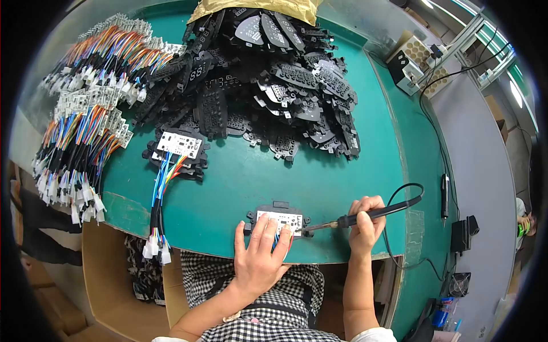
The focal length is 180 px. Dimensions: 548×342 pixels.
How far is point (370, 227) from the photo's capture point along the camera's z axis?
0.23 meters

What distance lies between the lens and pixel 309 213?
324 millimetres

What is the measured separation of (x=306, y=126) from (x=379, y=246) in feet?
1.08

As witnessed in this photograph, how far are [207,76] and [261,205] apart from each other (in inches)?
11.58

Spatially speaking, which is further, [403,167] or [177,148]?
[403,167]

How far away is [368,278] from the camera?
10.83 inches

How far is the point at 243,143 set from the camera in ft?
1.09

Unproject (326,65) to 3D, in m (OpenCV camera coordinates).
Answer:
(0.122, -0.269, 0.346)

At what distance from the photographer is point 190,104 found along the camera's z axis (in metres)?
0.31

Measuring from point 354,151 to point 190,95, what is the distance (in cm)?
38.8

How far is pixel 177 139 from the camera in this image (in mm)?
271

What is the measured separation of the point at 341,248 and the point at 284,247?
13.7 centimetres

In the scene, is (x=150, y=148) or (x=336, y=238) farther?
(x=336, y=238)

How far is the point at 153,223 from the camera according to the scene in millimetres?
228

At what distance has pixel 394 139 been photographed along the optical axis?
18.26 inches

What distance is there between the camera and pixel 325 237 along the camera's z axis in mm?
320

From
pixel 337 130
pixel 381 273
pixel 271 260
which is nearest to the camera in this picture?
pixel 271 260

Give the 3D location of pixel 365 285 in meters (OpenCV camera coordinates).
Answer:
(0.181, 0.217, 0.269)

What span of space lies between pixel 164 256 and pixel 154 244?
2.6 cm

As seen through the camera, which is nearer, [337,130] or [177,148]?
[177,148]

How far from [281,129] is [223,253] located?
0.27 m

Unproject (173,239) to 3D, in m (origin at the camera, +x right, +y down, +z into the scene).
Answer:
(-0.177, 0.107, 0.251)

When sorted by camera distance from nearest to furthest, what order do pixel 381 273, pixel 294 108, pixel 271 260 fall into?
pixel 271 260, pixel 294 108, pixel 381 273
